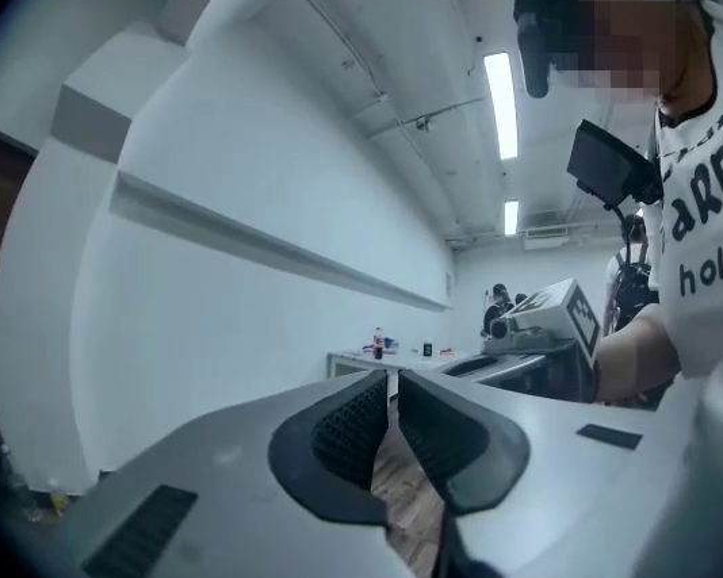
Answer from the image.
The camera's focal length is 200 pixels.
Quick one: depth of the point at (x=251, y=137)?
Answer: about 1.0 metres
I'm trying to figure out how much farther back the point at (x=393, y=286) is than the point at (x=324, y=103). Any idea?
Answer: about 0.9 metres
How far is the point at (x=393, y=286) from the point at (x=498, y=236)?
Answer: about 3.2 metres
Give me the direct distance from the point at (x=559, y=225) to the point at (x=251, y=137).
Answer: about 4.9 metres
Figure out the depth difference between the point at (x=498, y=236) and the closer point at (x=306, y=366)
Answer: about 2.3 metres
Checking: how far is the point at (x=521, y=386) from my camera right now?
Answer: about 0.1 metres
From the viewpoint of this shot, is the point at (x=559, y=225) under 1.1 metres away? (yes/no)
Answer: no
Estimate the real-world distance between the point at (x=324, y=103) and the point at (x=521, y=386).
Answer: about 2.2 metres
